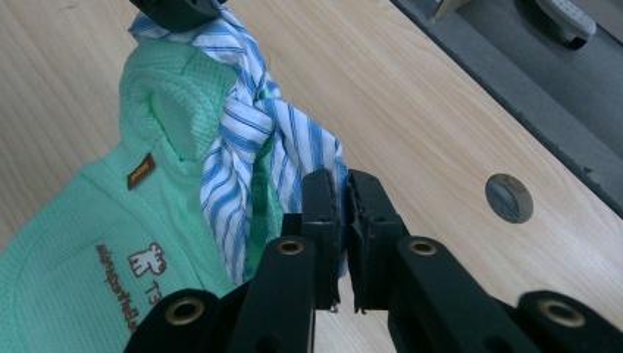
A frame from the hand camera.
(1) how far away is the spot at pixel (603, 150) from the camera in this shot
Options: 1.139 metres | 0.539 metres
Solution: 1.139 metres
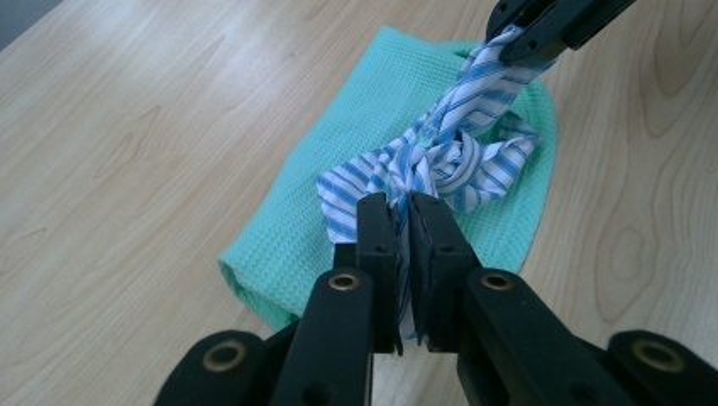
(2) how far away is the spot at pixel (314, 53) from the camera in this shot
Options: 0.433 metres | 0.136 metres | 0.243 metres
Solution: 0.243 metres
